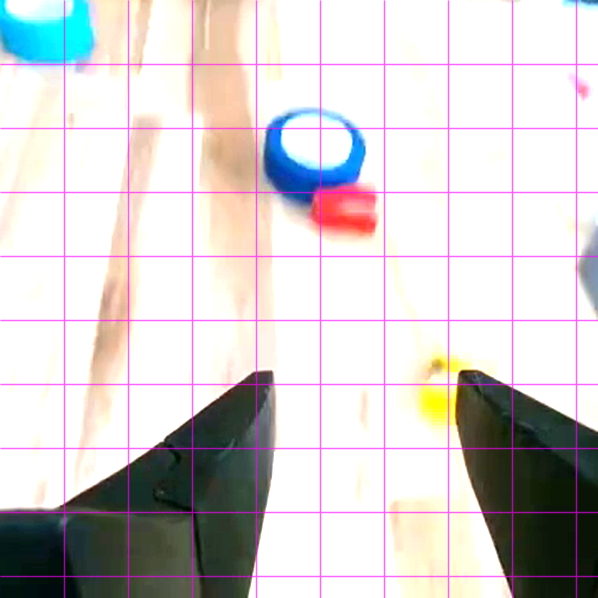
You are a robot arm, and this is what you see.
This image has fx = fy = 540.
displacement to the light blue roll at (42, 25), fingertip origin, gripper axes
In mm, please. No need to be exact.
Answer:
Left by 194 mm; up by 101 mm; forward by 288 mm.
